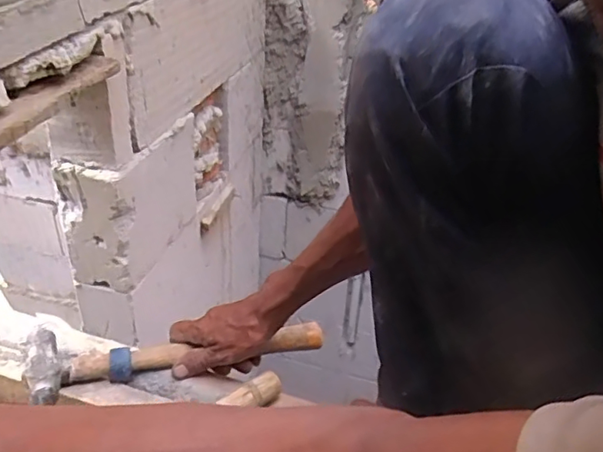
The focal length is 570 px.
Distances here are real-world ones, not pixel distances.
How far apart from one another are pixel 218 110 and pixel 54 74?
1.626ft

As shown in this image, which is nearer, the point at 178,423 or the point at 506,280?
the point at 178,423

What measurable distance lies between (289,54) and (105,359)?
2.746ft

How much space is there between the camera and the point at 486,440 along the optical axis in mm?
193

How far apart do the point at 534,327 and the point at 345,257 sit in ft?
0.75

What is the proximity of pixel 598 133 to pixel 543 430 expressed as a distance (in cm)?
19.5

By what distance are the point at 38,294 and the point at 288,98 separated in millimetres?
1200

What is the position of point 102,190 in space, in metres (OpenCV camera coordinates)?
(-0.266, -0.048, 0.758)

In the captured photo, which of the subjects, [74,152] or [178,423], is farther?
[74,152]

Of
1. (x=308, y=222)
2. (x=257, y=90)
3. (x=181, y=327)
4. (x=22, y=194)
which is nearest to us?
(x=181, y=327)

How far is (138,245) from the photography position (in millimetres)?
845

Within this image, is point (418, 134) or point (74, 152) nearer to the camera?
point (418, 134)

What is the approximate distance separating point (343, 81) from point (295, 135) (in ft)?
0.59

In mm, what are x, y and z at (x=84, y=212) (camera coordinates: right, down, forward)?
(-301, -19, 788)

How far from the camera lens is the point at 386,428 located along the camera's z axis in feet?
0.83

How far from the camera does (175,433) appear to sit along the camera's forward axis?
266mm

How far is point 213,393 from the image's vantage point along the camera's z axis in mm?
632

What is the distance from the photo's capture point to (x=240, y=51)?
1125mm

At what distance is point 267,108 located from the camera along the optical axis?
1.33 metres

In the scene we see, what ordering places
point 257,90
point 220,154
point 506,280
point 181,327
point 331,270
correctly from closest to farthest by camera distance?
point 506,280, point 331,270, point 181,327, point 220,154, point 257,90

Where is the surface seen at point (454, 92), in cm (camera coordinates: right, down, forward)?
(7.6, -6.7, 28.5)

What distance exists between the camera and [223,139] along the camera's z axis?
1116mm

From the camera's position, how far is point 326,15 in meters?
1.17
